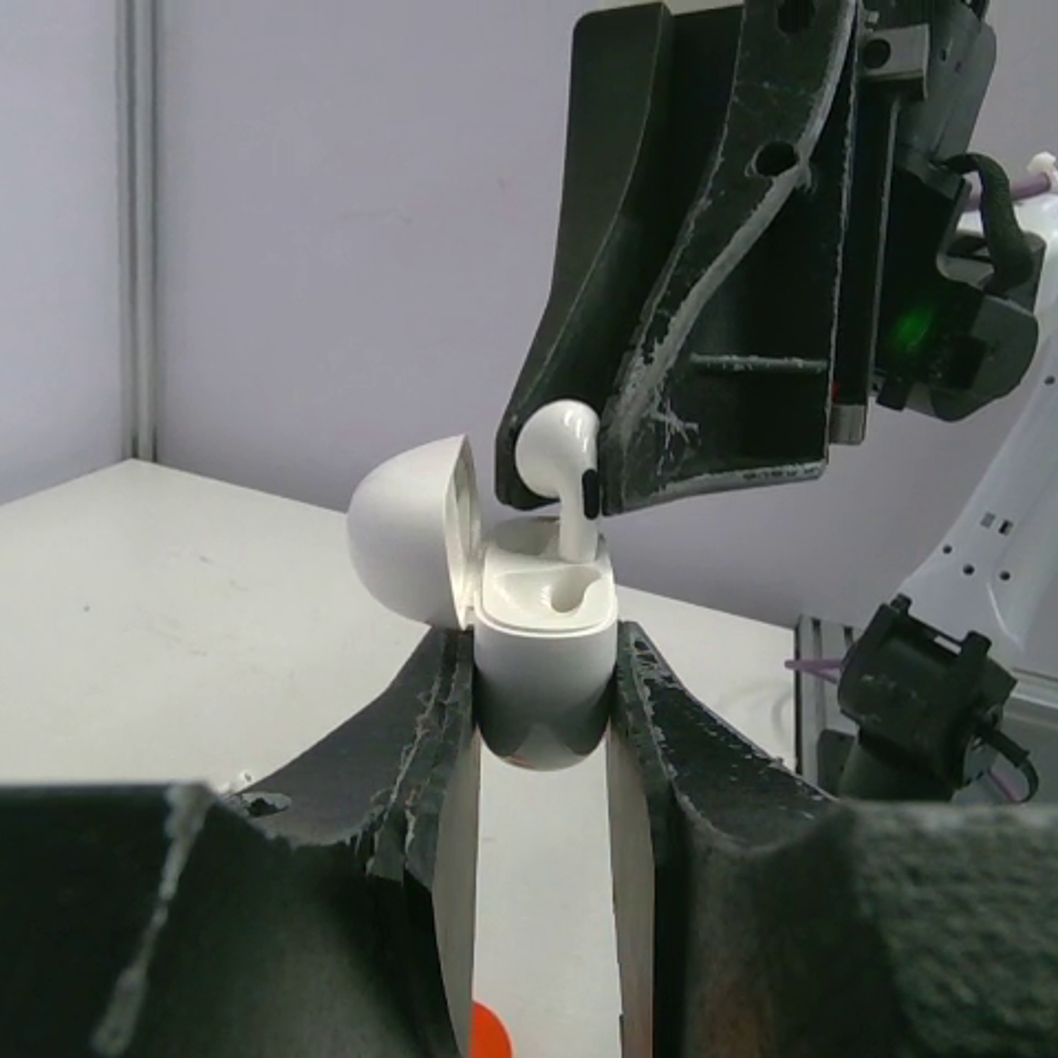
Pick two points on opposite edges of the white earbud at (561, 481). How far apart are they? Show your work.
True size: about 1.2 cm
Opposite edges: (523, 481), (596, 481)
Size in the image = 596 - 523 = 73 px
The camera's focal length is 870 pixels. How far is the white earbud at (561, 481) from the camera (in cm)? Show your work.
Distance from the camera = focal length * true size / size in the image = 870 * 1.2 / 73 = 14.3 cm
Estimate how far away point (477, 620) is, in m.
0.119
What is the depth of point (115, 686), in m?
0.551
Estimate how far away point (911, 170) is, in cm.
26.2
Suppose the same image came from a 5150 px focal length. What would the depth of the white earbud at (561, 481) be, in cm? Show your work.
Distance from the camera = focal length * true size / size in the image = 5150 * 1.2 / 73 = 84.7 cm
